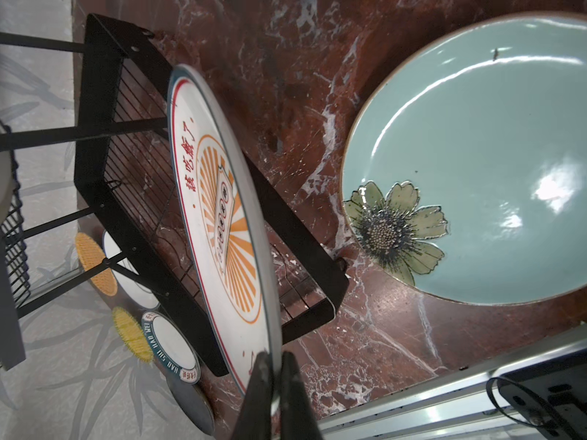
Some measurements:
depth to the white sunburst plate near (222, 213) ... 0.140 m
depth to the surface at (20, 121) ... 0.429 m
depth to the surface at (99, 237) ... 0.600 m
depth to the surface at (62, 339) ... 0.704 m
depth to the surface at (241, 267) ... 0.137 m
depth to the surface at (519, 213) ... 0.210 m
